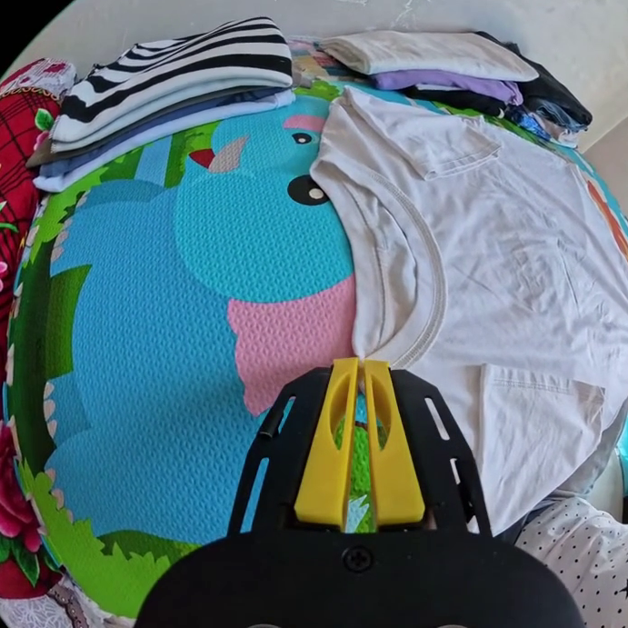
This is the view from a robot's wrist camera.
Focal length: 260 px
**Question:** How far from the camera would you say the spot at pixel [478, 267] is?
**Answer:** 0.263 metres

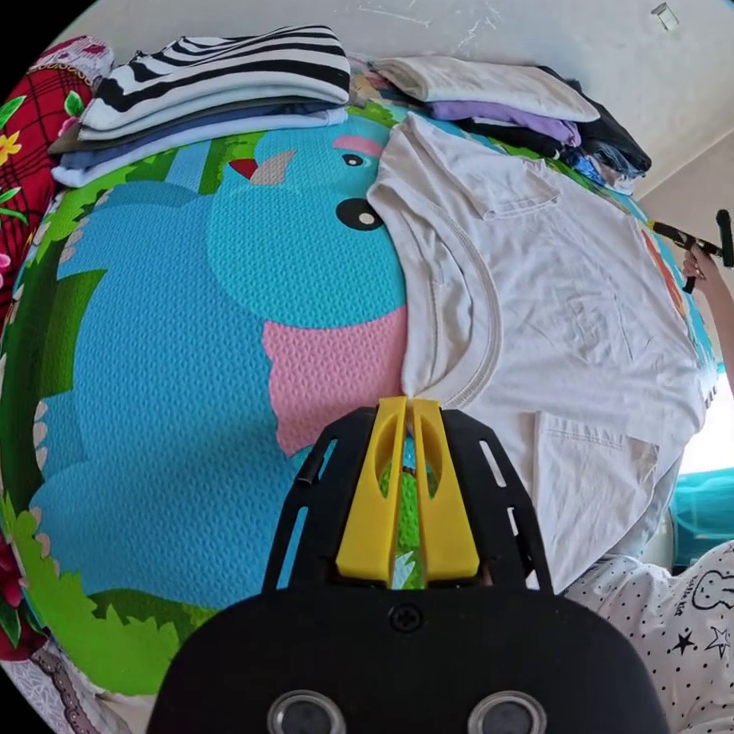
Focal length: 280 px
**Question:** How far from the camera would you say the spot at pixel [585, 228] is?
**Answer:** 0.400 metres

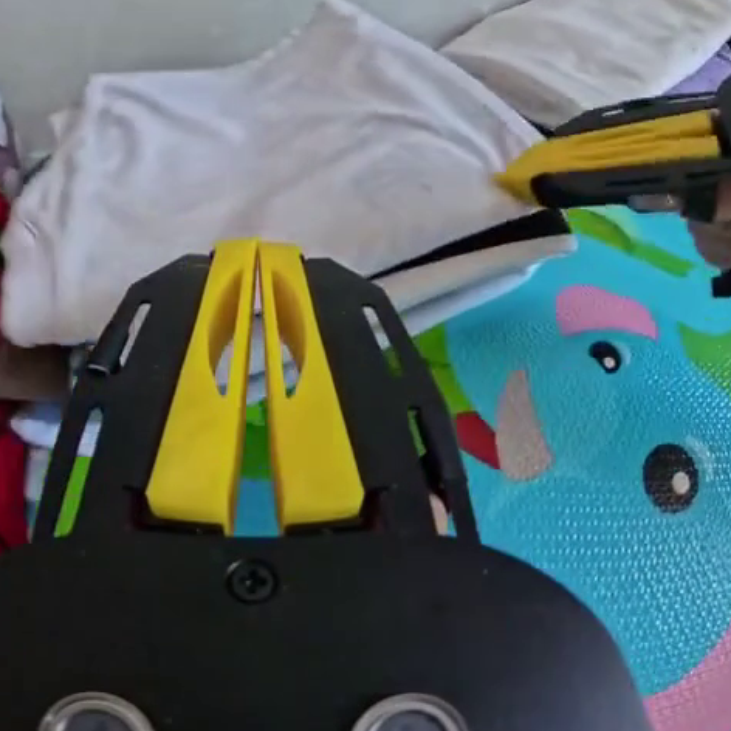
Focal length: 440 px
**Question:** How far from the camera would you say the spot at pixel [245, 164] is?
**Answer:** 0.276 metres

